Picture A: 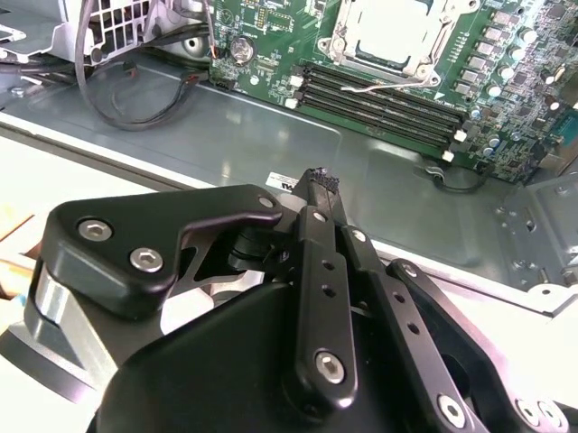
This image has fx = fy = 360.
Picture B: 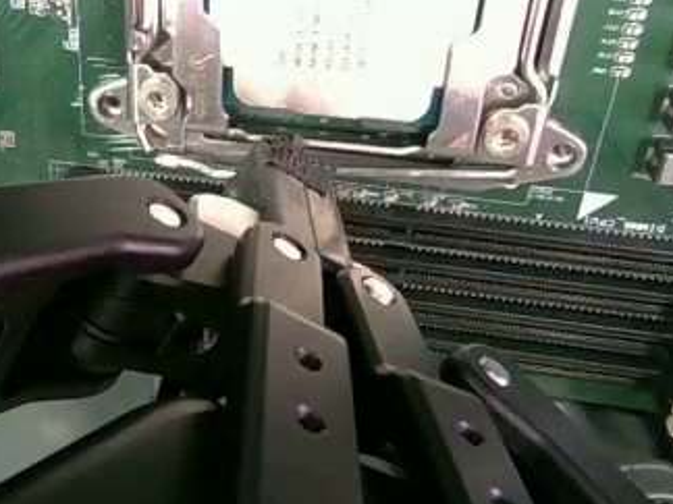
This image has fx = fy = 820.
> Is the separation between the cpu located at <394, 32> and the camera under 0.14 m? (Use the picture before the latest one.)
no
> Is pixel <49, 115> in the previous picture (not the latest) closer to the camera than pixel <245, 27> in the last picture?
no
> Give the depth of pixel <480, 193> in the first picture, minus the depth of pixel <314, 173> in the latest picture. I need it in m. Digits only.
0.149
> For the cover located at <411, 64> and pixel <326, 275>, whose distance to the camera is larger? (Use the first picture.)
cover located at <411, 64>
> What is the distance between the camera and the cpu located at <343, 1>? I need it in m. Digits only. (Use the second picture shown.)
0.151
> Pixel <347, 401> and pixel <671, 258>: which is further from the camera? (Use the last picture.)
pixel <671, 258>
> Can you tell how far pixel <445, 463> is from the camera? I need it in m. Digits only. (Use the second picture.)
0.090
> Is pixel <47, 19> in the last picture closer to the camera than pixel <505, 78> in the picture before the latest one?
yes
